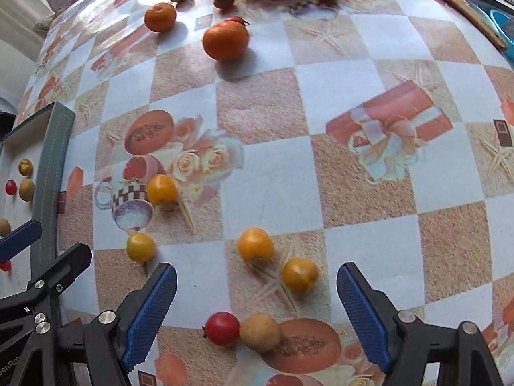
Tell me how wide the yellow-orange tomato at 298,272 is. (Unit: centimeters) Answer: Maybe 2.1 centimeters.
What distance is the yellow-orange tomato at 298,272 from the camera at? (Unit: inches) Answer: Close to 5.3 inches.
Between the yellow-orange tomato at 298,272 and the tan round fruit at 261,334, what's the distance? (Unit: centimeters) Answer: Estimated: 4.3 centimeters.
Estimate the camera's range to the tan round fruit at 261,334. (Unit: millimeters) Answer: The tan round fruit at 261,334 sits about 129 millimeters away.
